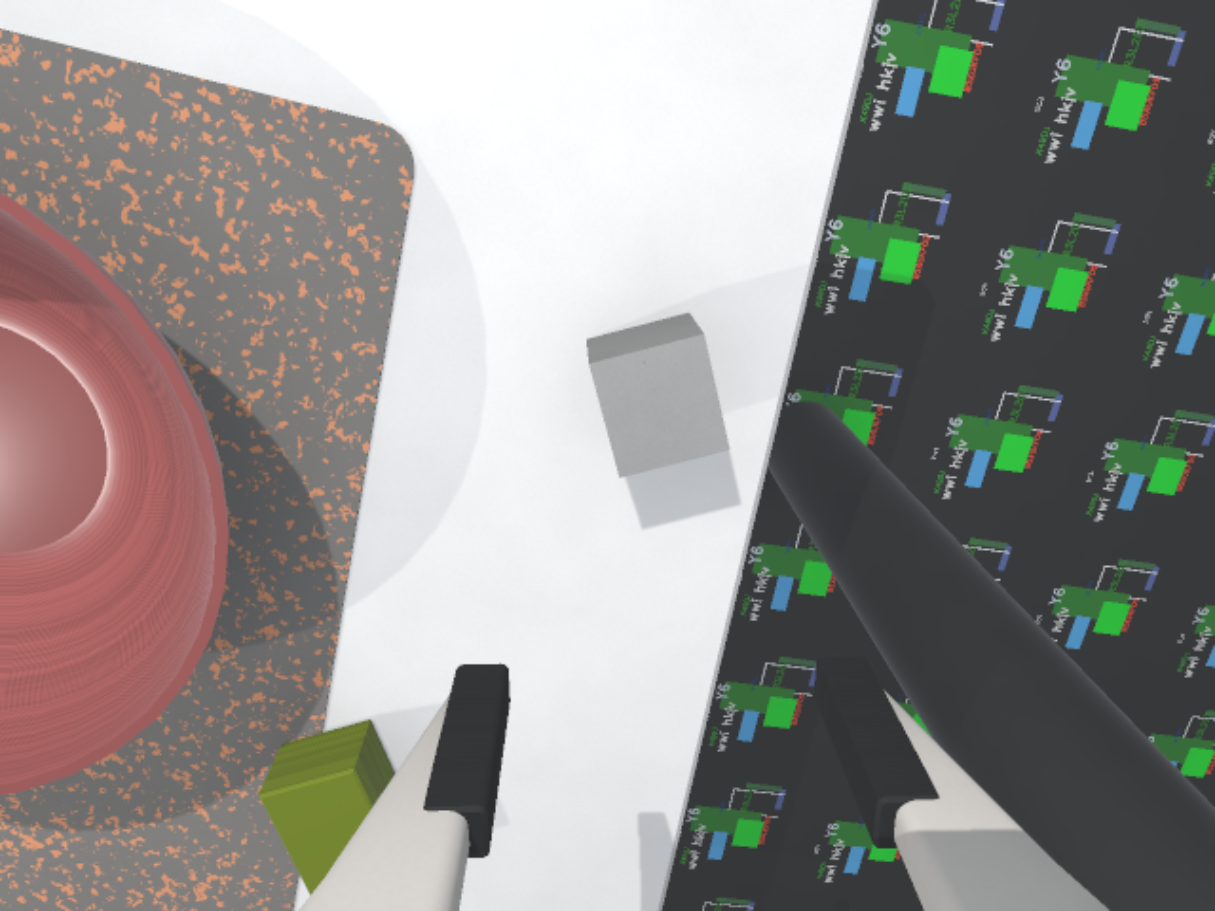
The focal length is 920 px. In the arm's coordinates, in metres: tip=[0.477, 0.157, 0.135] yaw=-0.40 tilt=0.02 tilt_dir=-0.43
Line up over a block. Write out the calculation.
Block: at (657, 393)
Going straight down, the gripper lands at: (622, 457)
Offset right in the picture ≈ 0.009 m
Offset up in the picture ≈ 0.018 m
Picture right, in the arm's axes = (cos(yaw), sin(yaw)) = (cos(-0.40), sin(-0.40)) = (0.921, -0.389)
Picture up, in the arm's axes = (-sin(yaw), cos(yaw)) = (0.389, 0.921)
Move = offset right × picture right + offset up × picture up = 0.009 × (0.921, -0.389) + 0.018 × (0.389, 0.921) = (0.015, 0.013) m
New position = tip + move = (0.477, 0.157) + (0.015, 0.013) = (0.492, 0.170) m
Distance to move = √(0.015² + 0.013²) = 0.01985 m
Lined up before moving (within 0.02 m)? 0.01985 < 0.02, so yes
